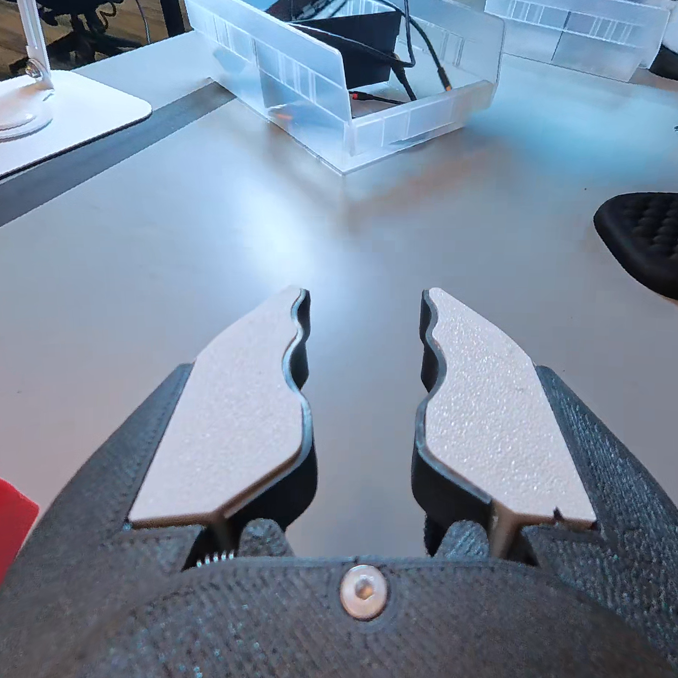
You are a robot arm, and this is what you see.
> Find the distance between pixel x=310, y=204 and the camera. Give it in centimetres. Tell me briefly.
Pixel x=310, y=204 sits 33.8 centimetres from the camera.
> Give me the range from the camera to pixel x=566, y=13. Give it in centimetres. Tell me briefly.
Along the camera's viewing axis, pixel x=566, y=13 is 58.6 centimetres out.
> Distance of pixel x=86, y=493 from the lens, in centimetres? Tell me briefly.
The camera is separated from pixel x=86, y=493 by 6.9 centimetres.
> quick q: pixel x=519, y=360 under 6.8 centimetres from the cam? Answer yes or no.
no
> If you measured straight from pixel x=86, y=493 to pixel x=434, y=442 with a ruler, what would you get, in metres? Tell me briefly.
In the real scene, pixel x=86, y=493 and pixel x=434, y=442 are separated by 0.059 metres, point to point.
